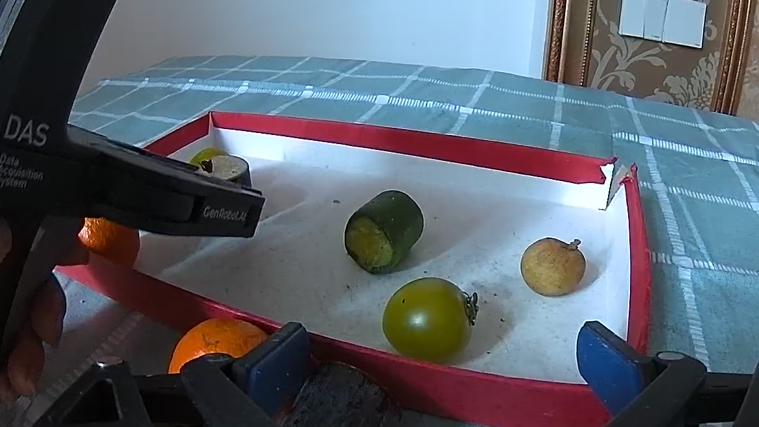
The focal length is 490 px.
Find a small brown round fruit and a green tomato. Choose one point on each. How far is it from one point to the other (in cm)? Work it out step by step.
Small brown round fruit: at (551, 266), depth ≈ 21.7 cm
Green tomato: at (428, 318), depth ≈ 17.5 cm
Offset across the image ≈ 5.6 cm
Depth offset = 21.7 - 17.5 = 4.2 cm
Straight-line distance = √(offset across the image² + depth offset²) = √(5.6² + 4.2²) = 7.0 cm
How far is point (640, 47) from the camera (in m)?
0.77
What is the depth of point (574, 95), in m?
0.55
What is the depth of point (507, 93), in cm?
52.7
